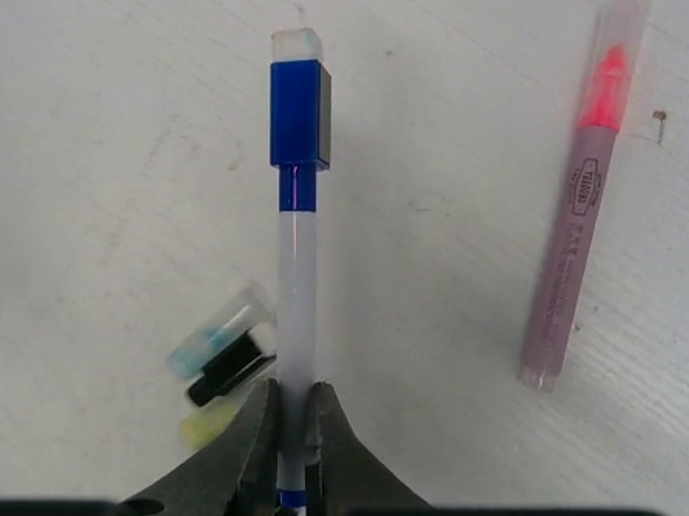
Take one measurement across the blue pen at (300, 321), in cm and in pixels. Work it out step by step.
Actual size: about 10.9 cm
Edge pixels: (300, 30), (300, 505)
Size in the image = 505 - 30 = 475 px
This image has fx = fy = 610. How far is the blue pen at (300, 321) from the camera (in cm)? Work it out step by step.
Distance from the camera = focal length * actual size / size in the image = 610 * 10.9 / 475 = 14.0 cm
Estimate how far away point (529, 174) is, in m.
0.19
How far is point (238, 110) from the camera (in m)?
0.22
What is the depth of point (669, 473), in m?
0.18
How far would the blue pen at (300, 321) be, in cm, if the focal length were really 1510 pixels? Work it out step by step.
Distance from the camera = focal length * actual size / size in the image = 1510 * 10.9 / 475 = 34.7 cm
